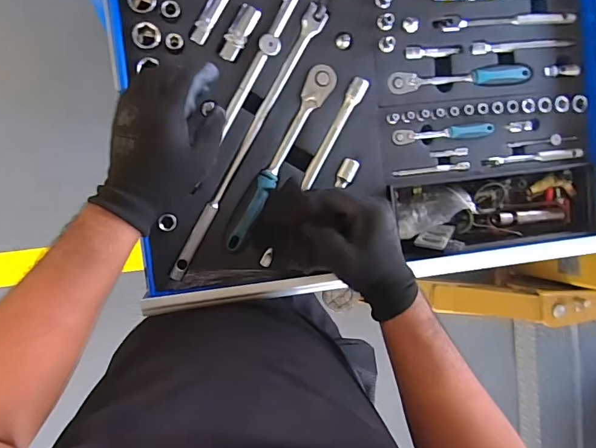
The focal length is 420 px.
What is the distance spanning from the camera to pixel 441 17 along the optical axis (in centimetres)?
54.5

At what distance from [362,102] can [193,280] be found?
29.5 centimetres

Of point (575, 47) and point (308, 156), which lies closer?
point (308, 156)

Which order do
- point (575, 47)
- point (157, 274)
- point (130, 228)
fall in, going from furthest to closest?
point (575, 47) → point (157, 274) → point (130, 228)

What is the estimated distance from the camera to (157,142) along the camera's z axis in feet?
1.20

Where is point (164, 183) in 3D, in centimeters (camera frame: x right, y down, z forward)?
(-12.4, -3.7, 37.5)

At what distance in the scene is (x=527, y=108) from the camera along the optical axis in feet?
1.84

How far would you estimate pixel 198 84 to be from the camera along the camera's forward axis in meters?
0.38

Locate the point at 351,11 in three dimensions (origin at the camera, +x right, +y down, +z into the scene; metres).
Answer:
(0.062, -0.254, 0.513)

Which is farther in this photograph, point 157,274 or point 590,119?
point 590,119

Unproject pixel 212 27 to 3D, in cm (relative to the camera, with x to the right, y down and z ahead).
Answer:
(-10.0, -22.5, 47.6)

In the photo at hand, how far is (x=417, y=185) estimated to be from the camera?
54.8cm

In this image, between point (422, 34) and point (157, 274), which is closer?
point (157, 274)

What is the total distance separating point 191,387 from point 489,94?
0.50 meters

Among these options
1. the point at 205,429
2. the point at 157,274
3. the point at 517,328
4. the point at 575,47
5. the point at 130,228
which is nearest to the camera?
the point at 205,429

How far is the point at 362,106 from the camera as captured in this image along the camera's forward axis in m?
0.52

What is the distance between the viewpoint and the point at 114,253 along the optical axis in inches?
13.92

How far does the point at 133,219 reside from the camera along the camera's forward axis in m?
0.37

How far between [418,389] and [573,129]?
16.34 inches

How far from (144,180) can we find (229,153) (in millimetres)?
135

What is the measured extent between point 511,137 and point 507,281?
46.94 inches

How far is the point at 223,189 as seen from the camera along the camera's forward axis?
1.583ft

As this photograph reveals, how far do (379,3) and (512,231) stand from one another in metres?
0.33
